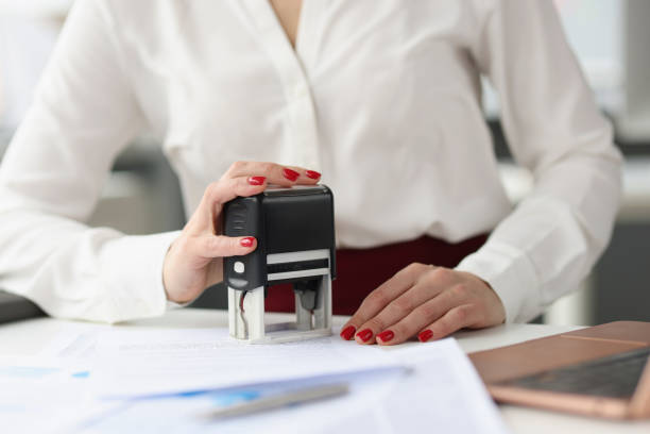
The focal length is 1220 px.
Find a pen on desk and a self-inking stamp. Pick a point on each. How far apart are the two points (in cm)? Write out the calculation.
Pen on desk: at (280, 400), depth: about 73.7 cm
Self-inking stamp: at (281, 262), depth: about 88.6 cm
Offset across the image: about 7.8 cm
Depth offset = 88.6 - 73.7 = 14.9 cm
Total distance = sqrt(offset across the image^2 + depth offset^2) = sqrt(7.8^2 + 14.9^2) = 16.8 cm
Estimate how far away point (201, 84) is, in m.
1.169
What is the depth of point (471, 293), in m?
0.954
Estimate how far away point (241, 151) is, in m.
1.182
